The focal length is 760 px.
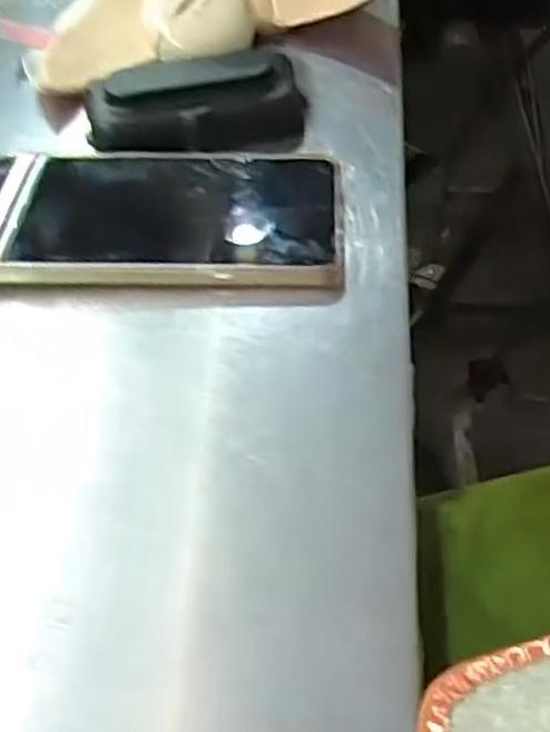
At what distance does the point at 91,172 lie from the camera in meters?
0.357

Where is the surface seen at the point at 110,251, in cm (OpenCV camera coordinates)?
(-6.8, -4.7, 32.2)

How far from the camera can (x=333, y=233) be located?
0.330 m

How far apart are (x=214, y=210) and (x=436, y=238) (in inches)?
41.02

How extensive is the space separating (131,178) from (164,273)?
6.3cm

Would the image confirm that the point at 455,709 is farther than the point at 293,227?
No

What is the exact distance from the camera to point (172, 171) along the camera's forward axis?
1.160ft

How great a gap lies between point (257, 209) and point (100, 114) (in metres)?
0.101

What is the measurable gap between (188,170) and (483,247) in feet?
3.307

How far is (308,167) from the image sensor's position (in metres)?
0.356

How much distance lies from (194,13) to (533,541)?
322 mm

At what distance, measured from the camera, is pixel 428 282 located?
1.268m

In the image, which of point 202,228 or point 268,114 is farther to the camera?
point 268,114

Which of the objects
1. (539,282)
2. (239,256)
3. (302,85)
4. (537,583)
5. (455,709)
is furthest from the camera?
(539,282)

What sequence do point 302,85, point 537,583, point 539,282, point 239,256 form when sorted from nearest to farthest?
1. point 239,256
2. point 537,583
3. point 302,85
4. point 539,282

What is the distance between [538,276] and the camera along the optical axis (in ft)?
3.693

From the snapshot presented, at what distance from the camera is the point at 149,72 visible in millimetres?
365

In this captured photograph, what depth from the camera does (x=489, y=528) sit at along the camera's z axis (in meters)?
0.392

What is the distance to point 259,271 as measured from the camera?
1.034ft

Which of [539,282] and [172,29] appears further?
[539,282]

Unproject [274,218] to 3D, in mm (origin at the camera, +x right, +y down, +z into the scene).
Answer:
(0, -63, 331)

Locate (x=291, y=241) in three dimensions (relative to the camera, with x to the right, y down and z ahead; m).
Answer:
(0.007, -0.052, 0.322)

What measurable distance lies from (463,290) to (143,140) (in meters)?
0.910
